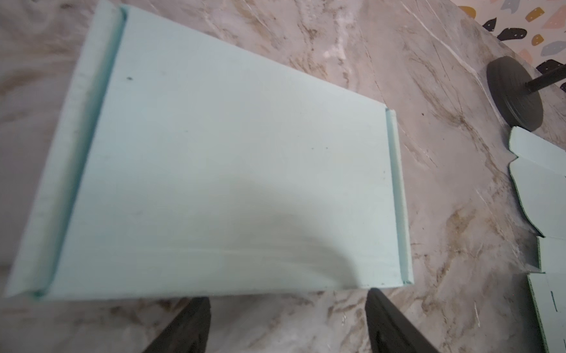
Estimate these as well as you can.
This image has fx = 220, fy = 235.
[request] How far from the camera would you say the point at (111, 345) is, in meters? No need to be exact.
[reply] 0.09
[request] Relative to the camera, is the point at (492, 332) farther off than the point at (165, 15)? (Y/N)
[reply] Y
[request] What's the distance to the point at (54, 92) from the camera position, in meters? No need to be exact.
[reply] 0.11
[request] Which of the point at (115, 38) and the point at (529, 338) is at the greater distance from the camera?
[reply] point at (529, 338)
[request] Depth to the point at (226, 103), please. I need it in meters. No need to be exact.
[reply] 0.11
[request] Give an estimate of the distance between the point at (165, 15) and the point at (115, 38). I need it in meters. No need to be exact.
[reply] 0.06
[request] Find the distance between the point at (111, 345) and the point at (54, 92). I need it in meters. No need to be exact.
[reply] 0.11
